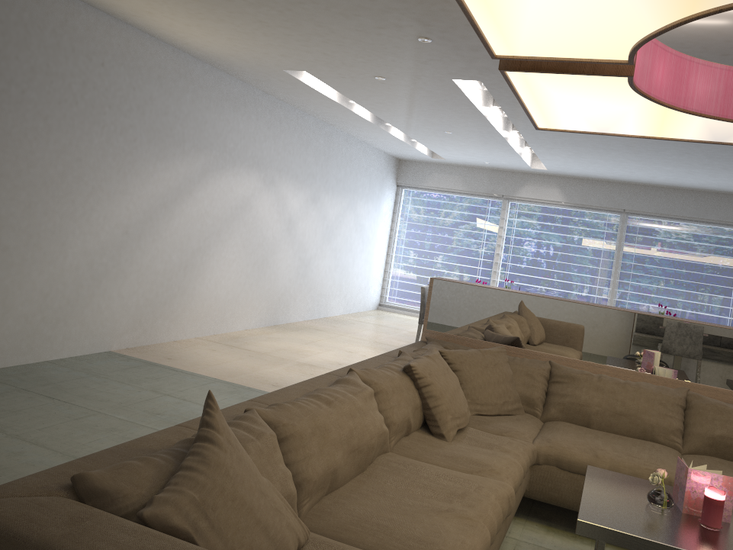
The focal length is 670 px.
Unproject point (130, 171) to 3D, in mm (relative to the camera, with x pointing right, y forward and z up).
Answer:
(-1844, 5206, 811)

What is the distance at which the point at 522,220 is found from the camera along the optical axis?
34.2ft

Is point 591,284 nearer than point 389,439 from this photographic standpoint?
No

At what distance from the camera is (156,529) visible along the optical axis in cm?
134

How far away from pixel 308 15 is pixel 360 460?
2.84m

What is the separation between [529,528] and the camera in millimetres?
3182

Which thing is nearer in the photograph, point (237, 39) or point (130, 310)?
point (237, 39)

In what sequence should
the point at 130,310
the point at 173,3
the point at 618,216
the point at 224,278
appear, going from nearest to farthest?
the point at 173,3, the point at 130,310, the point at 224,278, the point at 618,216

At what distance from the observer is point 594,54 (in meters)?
2.15

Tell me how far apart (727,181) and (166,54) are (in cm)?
679

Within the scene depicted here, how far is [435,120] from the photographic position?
6.99 m

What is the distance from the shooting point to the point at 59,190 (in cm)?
459

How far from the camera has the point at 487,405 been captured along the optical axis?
3.46m

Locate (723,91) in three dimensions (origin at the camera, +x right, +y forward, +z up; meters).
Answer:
(1.46, 2.73, 0.75)

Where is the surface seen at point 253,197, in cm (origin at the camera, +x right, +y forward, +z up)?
(-118, 698, 80)

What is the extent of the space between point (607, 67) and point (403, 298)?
8972 millimetres

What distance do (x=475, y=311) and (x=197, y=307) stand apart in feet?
10.5

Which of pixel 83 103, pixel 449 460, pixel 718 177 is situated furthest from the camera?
pixel 718 177

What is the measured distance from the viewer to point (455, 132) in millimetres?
7572

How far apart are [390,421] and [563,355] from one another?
159cm

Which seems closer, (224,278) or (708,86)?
(708,86)

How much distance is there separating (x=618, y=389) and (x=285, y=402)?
2.10 metres

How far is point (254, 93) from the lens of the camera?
6.65 meters
